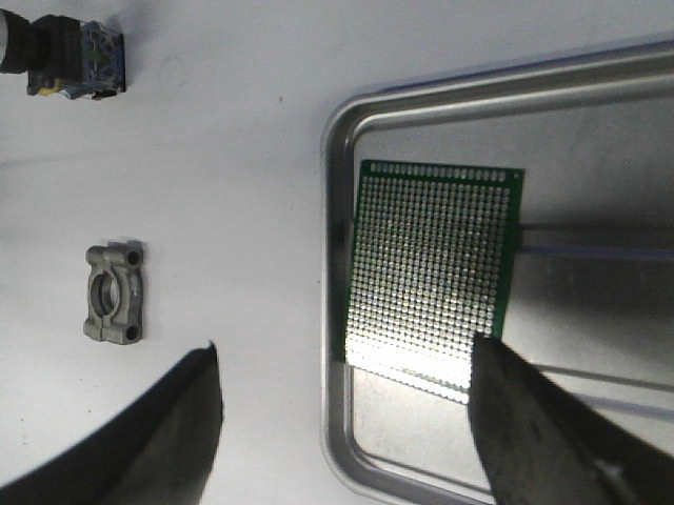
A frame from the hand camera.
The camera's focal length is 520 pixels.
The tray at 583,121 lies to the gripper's right.
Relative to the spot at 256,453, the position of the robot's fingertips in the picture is higher.
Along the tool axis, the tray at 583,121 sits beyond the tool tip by 6cm.
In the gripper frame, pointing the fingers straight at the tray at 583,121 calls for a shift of 7cm right and 5cm up.
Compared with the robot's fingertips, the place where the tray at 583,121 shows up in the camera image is higher.
